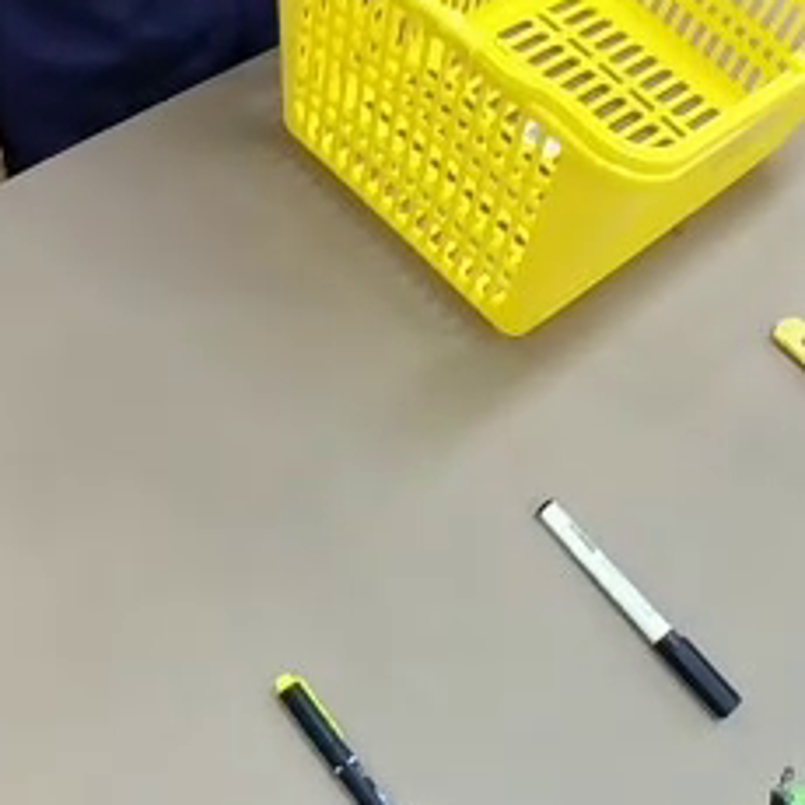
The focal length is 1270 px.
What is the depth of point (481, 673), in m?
0.572
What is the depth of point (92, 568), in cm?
56.4
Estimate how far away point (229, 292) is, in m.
0.651
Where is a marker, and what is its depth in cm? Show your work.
Position in the image: (673, 649)
Edge pixels: (542, 504), (731, 710)
Span in pixels = √((731 - 542)² + (710 - 504)²) = 280 px
Real span ≈ 13.7 cm
Distance = focal length × real span / span in pixels = 1270 × 13.7 / 280 = 62.1 cm
